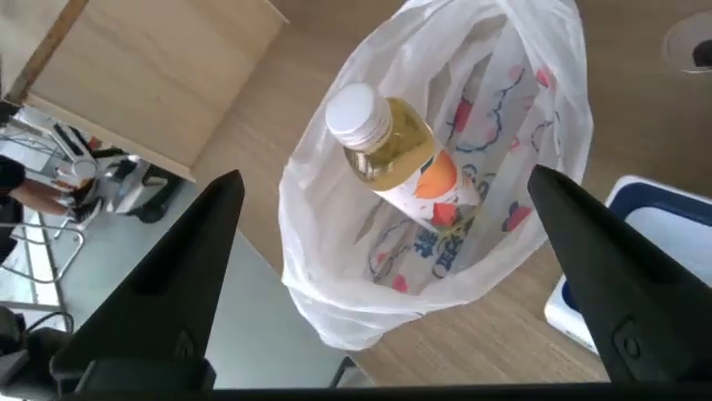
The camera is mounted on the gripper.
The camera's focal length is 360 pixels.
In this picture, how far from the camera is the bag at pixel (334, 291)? It's roughly 11 in from the lens.
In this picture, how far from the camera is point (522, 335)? It's roughly 11 in from the lens.
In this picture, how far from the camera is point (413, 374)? It's roughly 13 in from the lens.
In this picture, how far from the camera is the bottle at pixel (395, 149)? It's roughly 9 in from the lens.
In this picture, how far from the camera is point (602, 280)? It's roughly 3 in from the lens.
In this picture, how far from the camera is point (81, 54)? It's roughly 20 in from the lens.
